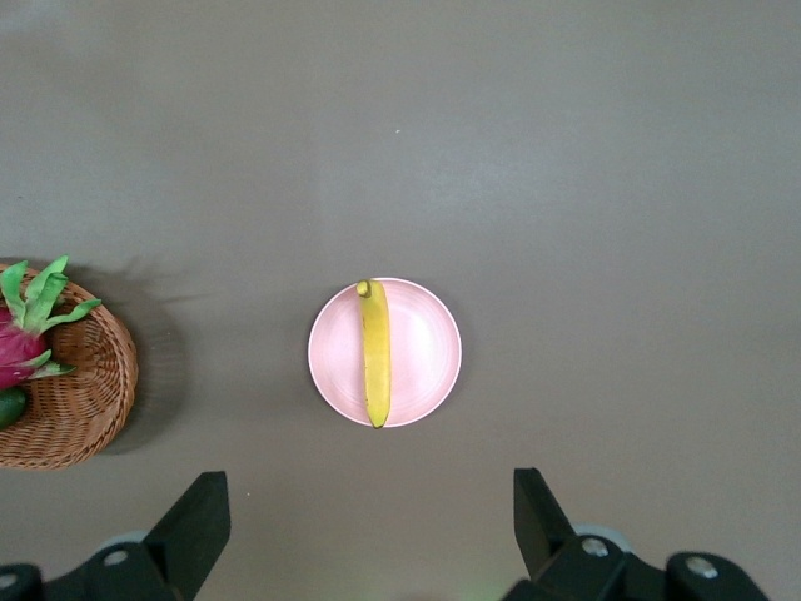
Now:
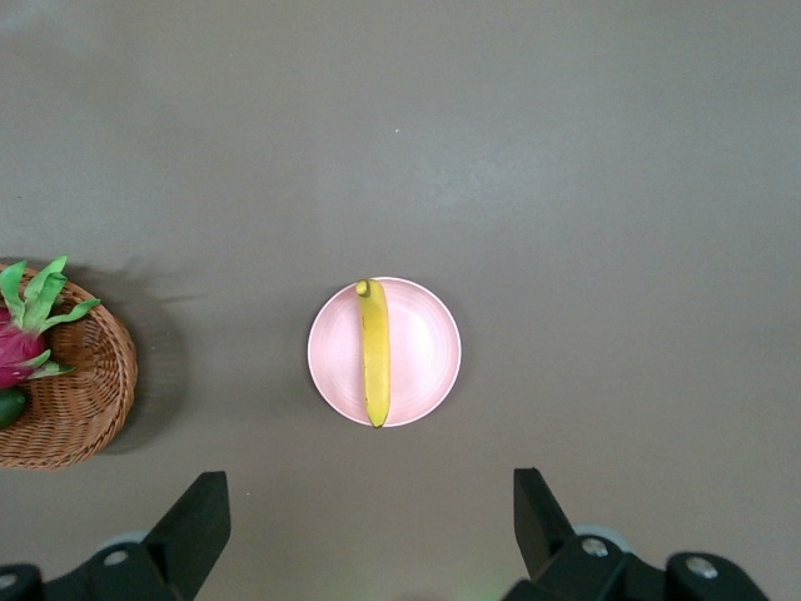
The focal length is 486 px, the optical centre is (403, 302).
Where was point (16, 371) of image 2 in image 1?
[17, 371]
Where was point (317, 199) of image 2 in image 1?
[318, 200]
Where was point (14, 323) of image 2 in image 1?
[15, 323]
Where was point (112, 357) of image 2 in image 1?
[112, 357]
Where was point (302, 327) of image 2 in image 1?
[303, 327]
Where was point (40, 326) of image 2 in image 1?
[41, 326]
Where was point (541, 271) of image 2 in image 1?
[541, 271]
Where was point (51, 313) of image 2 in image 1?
[52, 313]
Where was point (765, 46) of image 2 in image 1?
[765, 48]
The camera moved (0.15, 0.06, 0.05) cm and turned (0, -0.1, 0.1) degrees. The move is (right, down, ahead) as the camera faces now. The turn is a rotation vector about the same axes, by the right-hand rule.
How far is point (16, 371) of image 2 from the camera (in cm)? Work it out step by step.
In image 1: (17, 371)
Lens distortion: small
Without the rotation = (17, 371) rotated by (0, 0.1, -0.1) degrees = (19, 372)
Disparity in x = 19 - 16 = 3 px, too small to triangulate
Depth by eye: about 54.9 cm
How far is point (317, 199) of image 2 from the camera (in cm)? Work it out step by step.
In image 1: (318, 200)
Lens distortion: small
Without the rotation = (318, 200) rotated by (0, 0.1, -0.1) degrees = (319, 200)
Disparity in x = 319 - 317 = 2 px, too small to triangulate
Depth by eye: about 61.9 cm
